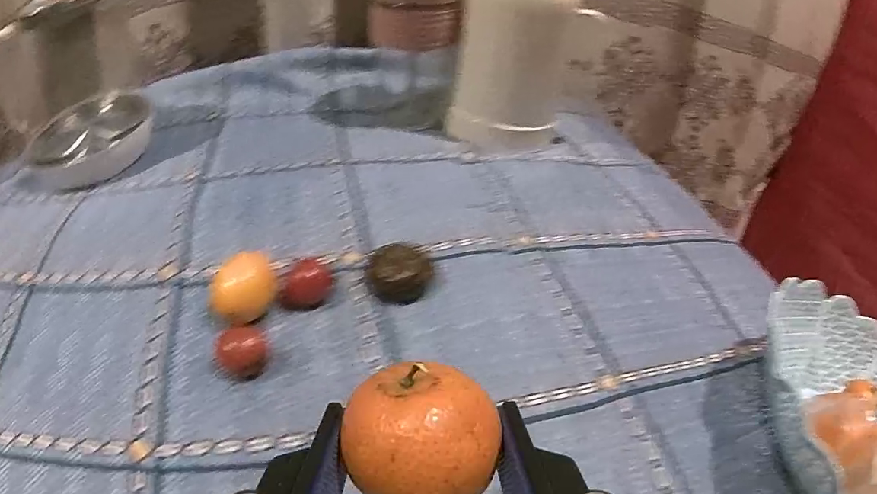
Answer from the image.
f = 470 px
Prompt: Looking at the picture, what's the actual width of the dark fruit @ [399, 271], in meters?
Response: It measures about 0.042 meters.

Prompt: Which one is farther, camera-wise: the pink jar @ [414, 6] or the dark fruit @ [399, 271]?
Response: Looks like the pink jar.

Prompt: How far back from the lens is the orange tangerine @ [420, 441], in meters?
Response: Around 0.094 meters.

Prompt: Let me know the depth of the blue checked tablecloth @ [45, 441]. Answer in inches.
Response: Approximately 7.2 inches.

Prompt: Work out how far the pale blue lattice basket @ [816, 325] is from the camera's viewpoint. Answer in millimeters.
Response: Looks like 264 millimeters.

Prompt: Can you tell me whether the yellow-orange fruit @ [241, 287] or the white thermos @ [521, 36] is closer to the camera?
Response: The yellow-orange fruit is in front.

